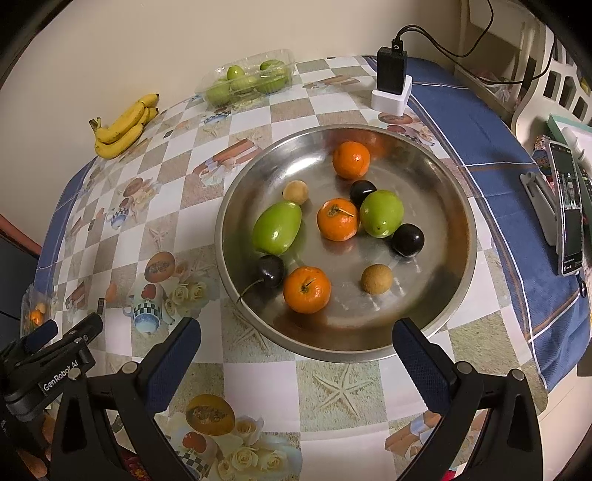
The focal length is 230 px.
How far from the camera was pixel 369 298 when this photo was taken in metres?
0.183

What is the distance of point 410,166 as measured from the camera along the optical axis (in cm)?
20.8

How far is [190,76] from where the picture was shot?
15.02 inches

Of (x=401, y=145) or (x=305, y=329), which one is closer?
(x=305, y=329)

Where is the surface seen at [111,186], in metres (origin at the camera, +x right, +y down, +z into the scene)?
(-0.388, -0.144, 0.348)

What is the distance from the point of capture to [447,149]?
0.737ft

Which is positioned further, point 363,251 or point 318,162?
point 318,162

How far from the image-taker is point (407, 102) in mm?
270

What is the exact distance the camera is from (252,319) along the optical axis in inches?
6.35

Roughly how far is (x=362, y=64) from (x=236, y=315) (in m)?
0.524

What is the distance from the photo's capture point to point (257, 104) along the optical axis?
0.329 m

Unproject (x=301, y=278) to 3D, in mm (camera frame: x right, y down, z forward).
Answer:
(5, 18, 170)

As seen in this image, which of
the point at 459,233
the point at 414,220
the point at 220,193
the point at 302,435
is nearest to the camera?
the point at 302,435

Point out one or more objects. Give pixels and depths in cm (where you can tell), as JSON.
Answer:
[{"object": "white block", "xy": [390, 102], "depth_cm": 24.9}, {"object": "round steel bowl", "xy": [436, 314], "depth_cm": 13.8}, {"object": "stand", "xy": [541, 208]}]

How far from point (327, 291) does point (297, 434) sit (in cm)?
11.9

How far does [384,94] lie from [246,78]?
0.749 ft

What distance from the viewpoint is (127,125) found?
1.200 ft

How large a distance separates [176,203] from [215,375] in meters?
0.222
